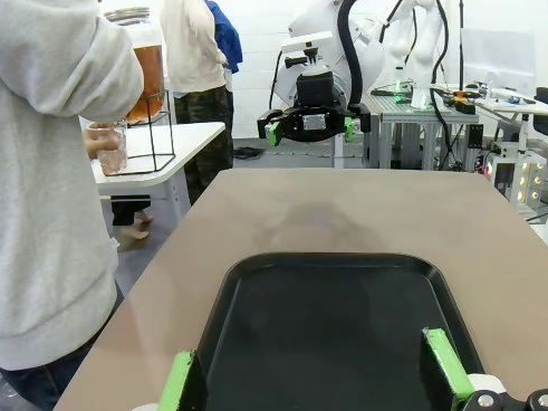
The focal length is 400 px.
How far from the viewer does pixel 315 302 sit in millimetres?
450

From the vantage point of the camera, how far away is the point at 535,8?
3.02 meters

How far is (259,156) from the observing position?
13.137ft

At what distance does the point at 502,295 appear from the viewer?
43.1cm

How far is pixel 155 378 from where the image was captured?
13.81 inches

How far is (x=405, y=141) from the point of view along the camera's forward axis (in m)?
2.46

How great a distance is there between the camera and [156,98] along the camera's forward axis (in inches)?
34.93

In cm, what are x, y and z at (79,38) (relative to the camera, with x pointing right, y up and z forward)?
(-20.3, 17.4, 36.0)

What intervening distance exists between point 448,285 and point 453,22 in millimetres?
2719

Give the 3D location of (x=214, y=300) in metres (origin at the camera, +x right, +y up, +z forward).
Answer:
(-0.068, -0.106, 0.439)

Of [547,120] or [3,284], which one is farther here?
[547,120]

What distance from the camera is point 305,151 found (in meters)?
3.96

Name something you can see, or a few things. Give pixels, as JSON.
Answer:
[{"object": "cup", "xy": [115, 161]}, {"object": "jar", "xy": [146, 50]}]

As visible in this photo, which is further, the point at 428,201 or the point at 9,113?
the point at 428,201

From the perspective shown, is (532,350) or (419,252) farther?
(419,252)

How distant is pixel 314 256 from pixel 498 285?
24.7 centimetres

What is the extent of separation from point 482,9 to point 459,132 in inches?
70.65

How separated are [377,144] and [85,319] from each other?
223.0 centimetres
